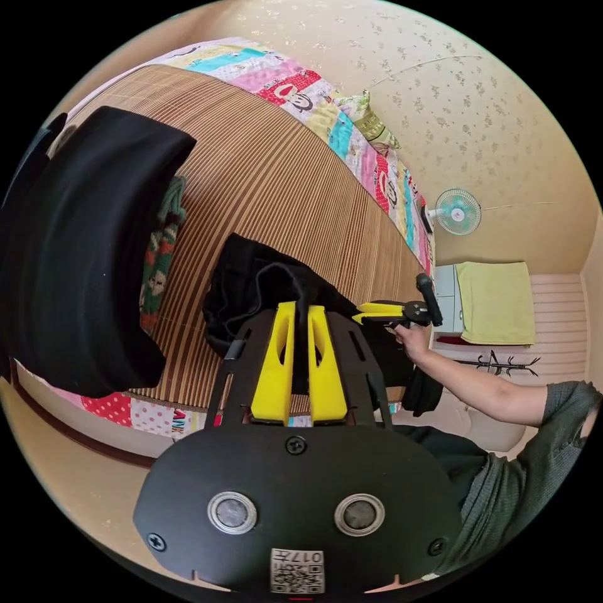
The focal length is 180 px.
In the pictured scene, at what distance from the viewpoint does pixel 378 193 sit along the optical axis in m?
0.716

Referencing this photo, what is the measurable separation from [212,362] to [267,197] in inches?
14.68

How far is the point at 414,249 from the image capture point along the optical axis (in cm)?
94.1

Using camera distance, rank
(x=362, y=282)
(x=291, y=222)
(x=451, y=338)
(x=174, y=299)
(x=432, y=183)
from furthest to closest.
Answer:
(x=451, y=338) → (x=432, y=183) → (x=362, y=282) → (x=291, y=222) → (x=174, y=299)

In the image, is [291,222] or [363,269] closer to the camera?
[291,222]

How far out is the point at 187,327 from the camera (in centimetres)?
26.8

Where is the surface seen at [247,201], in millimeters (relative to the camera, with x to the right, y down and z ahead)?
(-121, -230, 332)

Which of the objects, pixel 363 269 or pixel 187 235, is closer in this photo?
pixel 187 235

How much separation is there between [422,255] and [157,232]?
135.4 cm

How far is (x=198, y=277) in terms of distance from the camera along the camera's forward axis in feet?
0.918

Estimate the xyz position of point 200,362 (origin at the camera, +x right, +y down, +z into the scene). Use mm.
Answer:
(-185, 97, 278)

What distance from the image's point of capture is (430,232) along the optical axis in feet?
3.881

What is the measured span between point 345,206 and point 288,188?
0.241 metres

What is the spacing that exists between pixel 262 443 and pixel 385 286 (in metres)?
0.747

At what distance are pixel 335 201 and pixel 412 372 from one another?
36.47 inches

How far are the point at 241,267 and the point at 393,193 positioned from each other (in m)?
1.004

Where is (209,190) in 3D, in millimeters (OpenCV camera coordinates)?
(-187, -236, 279)

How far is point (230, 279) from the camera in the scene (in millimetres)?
299

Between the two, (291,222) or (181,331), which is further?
(291,222)

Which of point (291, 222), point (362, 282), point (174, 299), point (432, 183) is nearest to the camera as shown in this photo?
point (174, 299)

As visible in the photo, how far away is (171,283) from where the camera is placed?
251 mm

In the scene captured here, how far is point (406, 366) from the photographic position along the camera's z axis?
75.3cm

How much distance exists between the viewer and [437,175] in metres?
0.937
